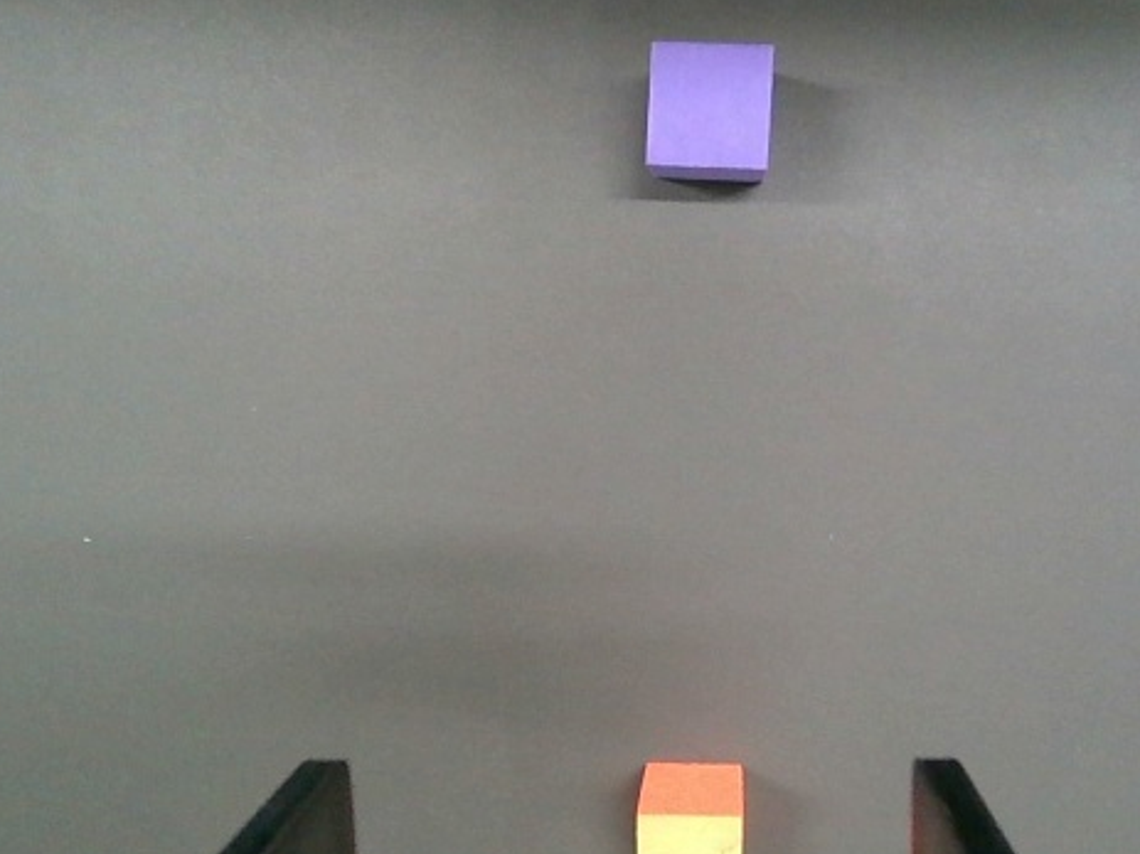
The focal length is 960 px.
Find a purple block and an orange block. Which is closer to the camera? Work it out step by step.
Purple block: pixel (710, 111), depth ≈ 47.2 cm
Orange block: pixel (690, 838), depth ≈ 54.6 cm
Compare the depths: 47.2 < 54.6
Closer: purple block
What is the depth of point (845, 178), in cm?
52.9
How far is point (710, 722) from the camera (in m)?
0.589
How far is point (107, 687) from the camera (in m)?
0.612
